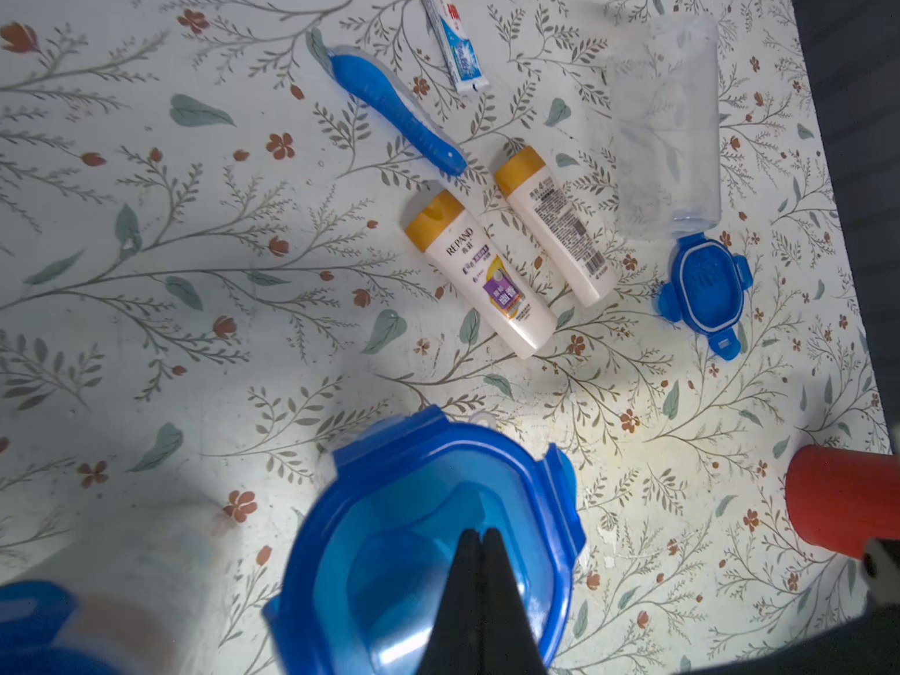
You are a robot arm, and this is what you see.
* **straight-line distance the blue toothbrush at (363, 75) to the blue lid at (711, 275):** 13.3 in
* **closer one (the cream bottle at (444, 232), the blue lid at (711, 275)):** The cream bottle
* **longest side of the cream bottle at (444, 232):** 4.6 in
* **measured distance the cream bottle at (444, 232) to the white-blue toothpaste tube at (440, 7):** 6.3 in
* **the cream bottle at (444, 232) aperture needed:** 1.5 in
